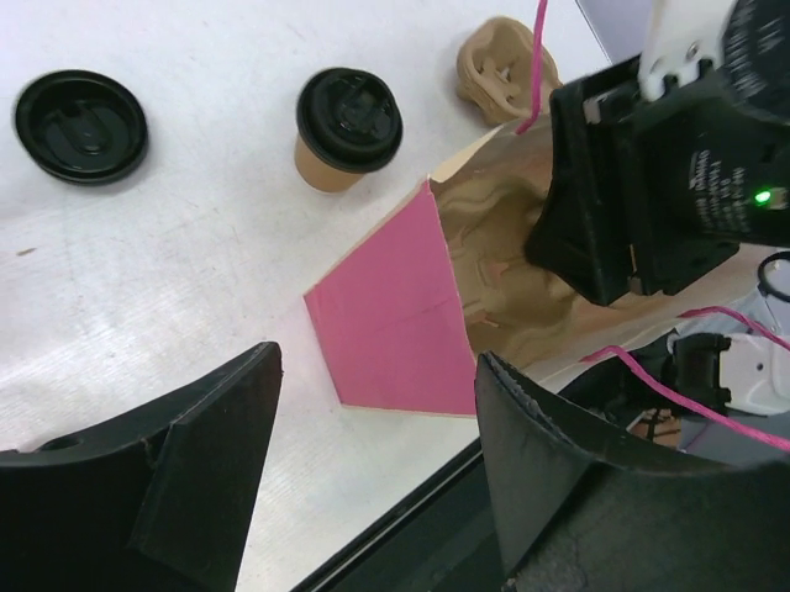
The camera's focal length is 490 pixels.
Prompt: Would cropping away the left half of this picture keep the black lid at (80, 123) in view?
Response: no

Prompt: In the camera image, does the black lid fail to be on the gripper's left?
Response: no

